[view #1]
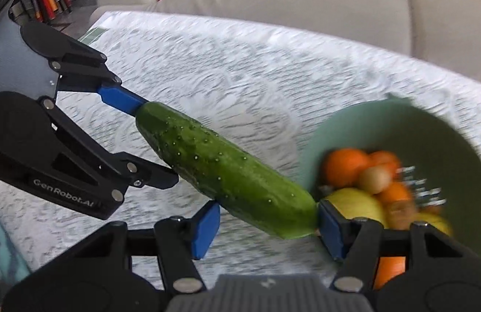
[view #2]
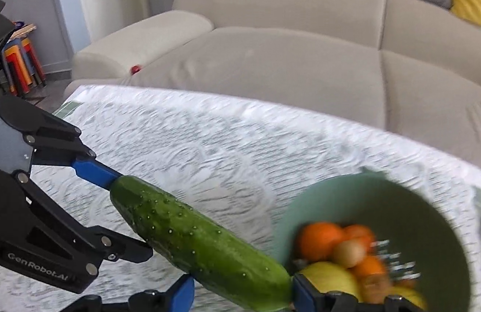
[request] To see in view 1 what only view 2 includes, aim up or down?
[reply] up
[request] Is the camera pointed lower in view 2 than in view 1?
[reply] no
